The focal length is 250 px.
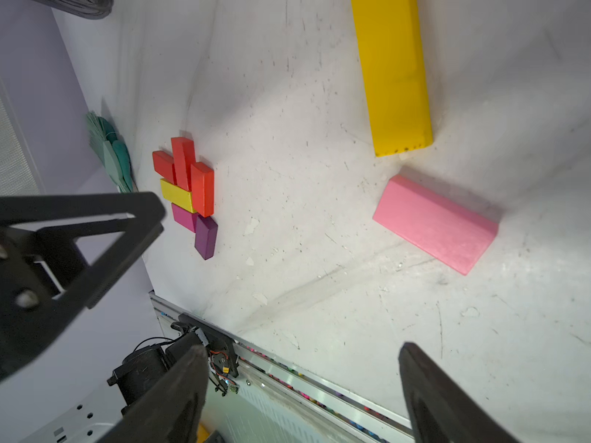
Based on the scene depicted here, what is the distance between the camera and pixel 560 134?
0.11m

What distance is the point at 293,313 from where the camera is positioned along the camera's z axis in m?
0.28

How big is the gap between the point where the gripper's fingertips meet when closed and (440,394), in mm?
47

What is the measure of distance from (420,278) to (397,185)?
68 mm

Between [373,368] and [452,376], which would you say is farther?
[373,368]

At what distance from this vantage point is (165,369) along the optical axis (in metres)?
0.41

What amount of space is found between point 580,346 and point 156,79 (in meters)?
0.45

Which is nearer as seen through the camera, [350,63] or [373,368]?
[350,63]

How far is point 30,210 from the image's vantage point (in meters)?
0.11

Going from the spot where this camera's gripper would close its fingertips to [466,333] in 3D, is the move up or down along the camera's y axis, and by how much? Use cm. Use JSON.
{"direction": "down", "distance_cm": 1.9}

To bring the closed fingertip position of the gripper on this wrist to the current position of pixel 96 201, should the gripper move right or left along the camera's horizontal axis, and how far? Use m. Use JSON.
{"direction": "left", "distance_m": 0.099}

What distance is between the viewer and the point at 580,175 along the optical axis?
108 millimetres

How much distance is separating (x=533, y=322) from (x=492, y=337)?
2.4 centimetres

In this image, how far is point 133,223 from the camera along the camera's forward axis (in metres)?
0.13

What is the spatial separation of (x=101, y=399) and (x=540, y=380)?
48.5cm

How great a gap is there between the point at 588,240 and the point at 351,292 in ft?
0.47

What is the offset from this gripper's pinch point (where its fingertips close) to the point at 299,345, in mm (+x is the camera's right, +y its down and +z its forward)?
(2, 85, 196)

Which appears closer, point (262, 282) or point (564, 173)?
point (564, 173)

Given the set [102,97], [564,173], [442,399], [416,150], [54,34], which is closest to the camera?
[442,399]

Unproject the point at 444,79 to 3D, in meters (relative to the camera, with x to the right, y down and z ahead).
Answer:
(0.079, -0.070, 0.129)

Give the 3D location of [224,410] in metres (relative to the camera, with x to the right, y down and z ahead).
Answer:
(-0.153, 0.383, 0.551)

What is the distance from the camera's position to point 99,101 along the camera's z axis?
1.666ft

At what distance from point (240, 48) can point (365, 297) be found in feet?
0.75

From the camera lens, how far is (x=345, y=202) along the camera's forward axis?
0.19 meters

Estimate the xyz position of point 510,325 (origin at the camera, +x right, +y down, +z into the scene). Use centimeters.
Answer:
(12.6, 5.7, 14.4)

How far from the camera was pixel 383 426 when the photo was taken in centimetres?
23.9

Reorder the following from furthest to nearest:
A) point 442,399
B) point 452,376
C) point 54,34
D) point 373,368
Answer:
point 54,34 > point 373,368 > point 452,376 > point 442,399
